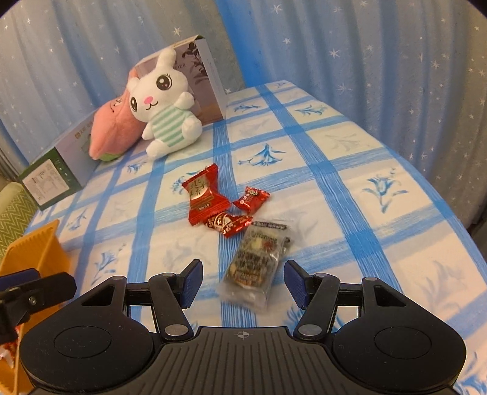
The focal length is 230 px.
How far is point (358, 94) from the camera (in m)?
0.54
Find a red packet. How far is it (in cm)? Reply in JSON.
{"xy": [254, 198], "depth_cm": 24.9}
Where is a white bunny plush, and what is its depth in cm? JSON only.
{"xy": [161, 100], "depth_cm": 33.5}
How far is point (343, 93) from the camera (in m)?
0.55
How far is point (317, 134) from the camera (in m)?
0.32
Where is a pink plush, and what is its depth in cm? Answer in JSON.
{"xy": [115, 131], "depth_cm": 42.9}
